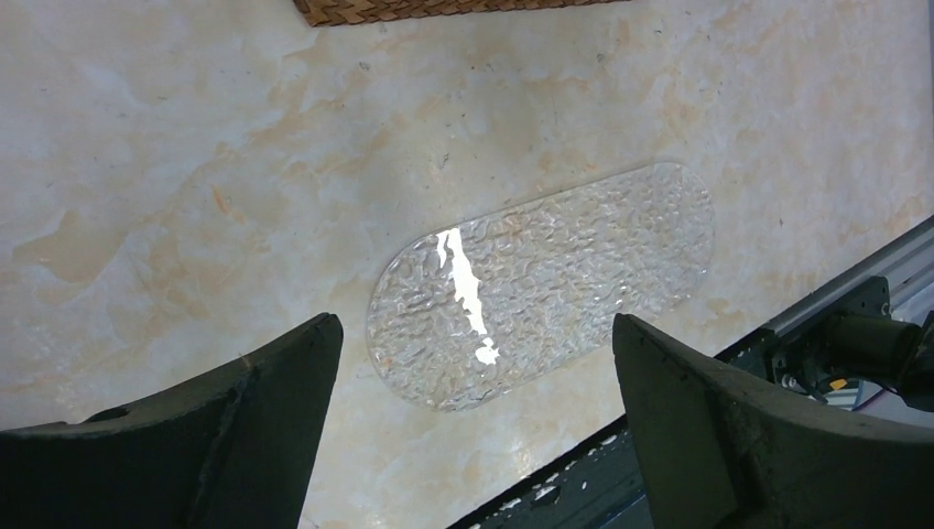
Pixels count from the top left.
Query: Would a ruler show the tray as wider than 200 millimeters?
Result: no
